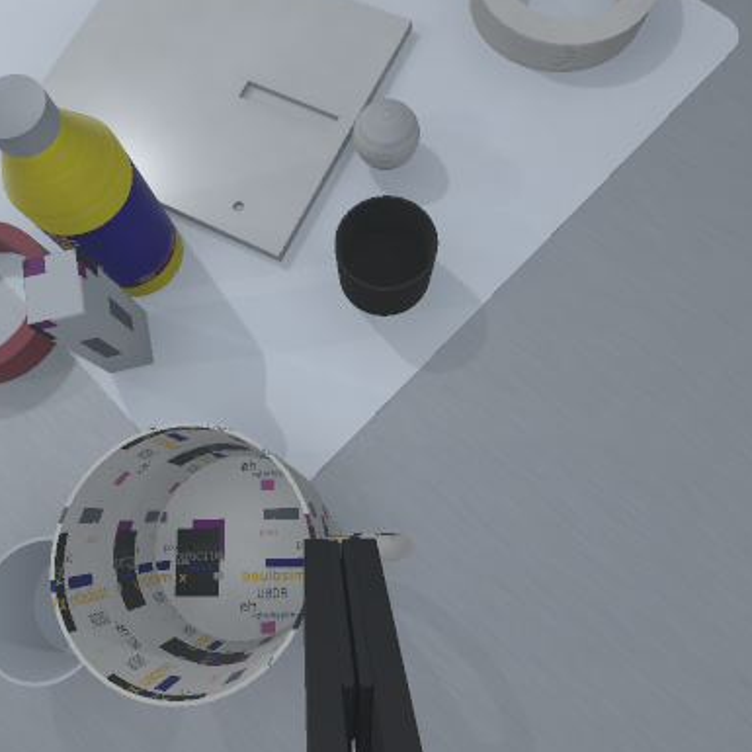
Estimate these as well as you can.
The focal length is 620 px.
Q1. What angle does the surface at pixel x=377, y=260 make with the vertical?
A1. 90 deg.

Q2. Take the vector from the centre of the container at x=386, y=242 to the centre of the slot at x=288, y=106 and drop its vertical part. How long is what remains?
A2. 0.126 m.

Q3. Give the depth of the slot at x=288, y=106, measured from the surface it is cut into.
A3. 0.005 m.

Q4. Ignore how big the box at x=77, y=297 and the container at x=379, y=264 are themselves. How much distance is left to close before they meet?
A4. 0.117 m.

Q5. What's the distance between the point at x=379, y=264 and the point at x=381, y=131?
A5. 0.075 m.

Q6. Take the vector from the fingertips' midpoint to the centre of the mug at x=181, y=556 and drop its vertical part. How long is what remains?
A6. 0.061 m.

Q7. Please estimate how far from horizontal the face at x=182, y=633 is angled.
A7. 89 deg.

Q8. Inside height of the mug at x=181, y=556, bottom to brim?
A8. 0.108 m.

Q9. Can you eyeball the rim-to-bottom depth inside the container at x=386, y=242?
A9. 0.040 m.

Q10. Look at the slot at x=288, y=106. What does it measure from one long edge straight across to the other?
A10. 0.013 m.

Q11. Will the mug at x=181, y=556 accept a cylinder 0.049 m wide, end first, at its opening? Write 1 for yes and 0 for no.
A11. 1

